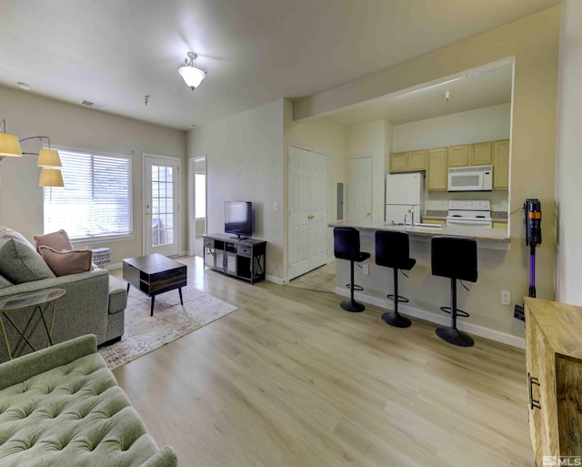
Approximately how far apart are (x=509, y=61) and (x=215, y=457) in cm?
387

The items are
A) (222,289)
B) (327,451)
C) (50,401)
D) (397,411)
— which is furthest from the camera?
(222,289)

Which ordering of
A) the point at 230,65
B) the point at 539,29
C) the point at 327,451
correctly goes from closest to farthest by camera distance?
the point at 327,451 < the point at 539,29 < the point at 230,65

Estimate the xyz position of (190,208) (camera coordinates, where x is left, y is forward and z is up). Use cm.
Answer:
(239, 616, 61)

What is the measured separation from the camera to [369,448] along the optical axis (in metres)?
1.44

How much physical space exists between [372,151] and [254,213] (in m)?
2.86

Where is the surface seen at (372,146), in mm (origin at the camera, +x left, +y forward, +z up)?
(-1708, 5426, 1833)

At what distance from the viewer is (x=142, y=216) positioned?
5.44m

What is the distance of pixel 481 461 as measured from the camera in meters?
1.36

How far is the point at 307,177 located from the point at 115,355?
368 cm

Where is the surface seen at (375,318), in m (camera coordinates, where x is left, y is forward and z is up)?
(-0.98, 3.00, -0.98)

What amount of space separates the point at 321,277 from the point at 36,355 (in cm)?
376

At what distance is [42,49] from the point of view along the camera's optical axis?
9.04 feet

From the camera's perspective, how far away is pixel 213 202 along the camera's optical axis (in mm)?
5473

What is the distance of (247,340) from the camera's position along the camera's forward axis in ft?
8.27

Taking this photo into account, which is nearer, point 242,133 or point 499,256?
point 499,256

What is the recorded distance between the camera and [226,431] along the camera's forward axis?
154 cm

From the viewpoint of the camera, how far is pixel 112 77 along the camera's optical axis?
3.38m

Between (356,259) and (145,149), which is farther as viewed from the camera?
(145,149)

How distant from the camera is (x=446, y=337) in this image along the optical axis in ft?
8.30

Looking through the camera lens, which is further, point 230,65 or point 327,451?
point 230,65

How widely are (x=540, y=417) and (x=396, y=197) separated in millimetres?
4656

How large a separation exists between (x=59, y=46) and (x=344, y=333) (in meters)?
4.20
